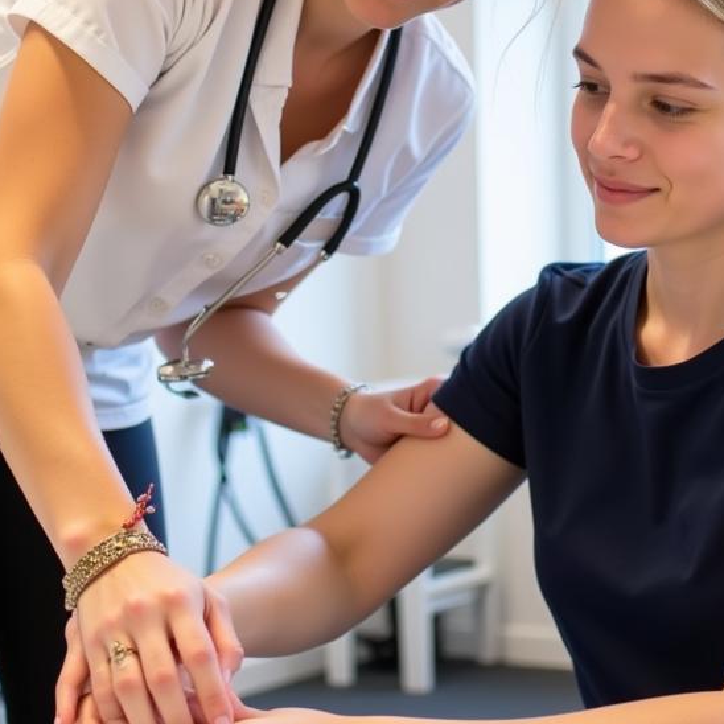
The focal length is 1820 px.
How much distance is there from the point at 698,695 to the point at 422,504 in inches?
20.7

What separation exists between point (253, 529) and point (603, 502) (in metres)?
3.19

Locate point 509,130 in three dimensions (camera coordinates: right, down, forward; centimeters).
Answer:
(39, -62, 485)

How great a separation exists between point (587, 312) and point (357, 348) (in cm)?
325

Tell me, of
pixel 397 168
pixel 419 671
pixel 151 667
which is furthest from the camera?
pixel 419 671

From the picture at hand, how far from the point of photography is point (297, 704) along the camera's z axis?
4.53 meters

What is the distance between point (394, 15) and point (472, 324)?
10.6 ft

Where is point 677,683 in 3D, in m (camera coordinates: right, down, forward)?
(0.25, 0.25, 1.44)

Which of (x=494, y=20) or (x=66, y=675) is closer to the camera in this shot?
(x=66, y=675)

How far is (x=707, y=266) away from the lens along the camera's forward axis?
154 centimetres

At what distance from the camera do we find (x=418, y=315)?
490 centimetres

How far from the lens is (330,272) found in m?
4.77

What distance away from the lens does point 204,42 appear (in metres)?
1.56

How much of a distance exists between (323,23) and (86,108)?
0.35m

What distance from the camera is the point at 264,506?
469cm

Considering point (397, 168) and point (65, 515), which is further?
point (397, 168)

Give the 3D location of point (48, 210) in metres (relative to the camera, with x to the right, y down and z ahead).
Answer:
(-0.23, -0.11, 1.36)

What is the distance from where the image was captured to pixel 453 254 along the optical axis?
4.79m

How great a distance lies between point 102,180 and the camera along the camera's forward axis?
1.42 metres

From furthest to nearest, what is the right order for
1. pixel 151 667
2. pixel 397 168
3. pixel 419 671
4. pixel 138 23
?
pixel 419 671
pixel 397 168
pixel 138 23
pixel 151 667

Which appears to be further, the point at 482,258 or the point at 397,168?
the point at 482,258

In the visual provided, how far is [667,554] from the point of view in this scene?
4.71 ft

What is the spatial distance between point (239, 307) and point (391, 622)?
2.93 metres
